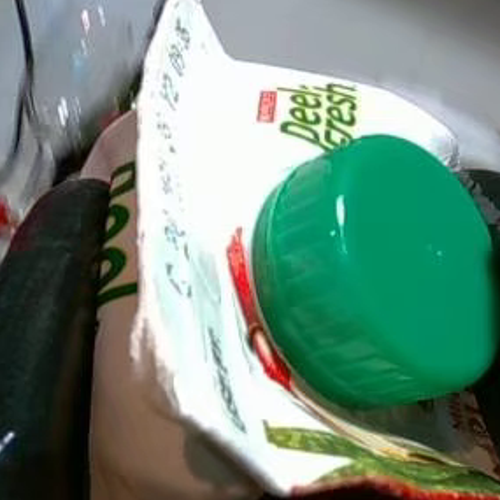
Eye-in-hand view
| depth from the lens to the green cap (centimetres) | 7 |
